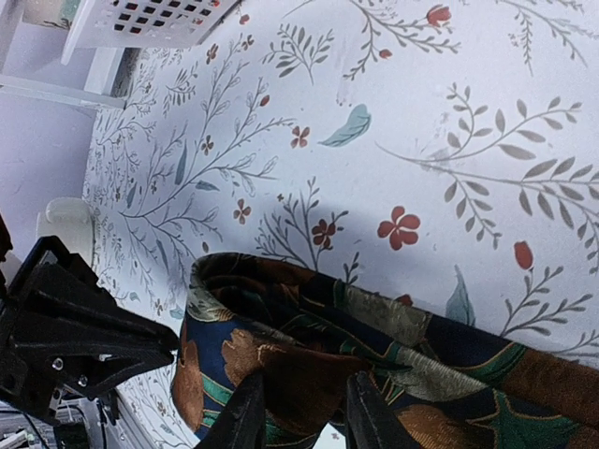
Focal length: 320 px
In a straight line, how far is the fabric at column 462, row 387 from the fingertips? Tell me briefly.
Answer:
5.4 centimeters.
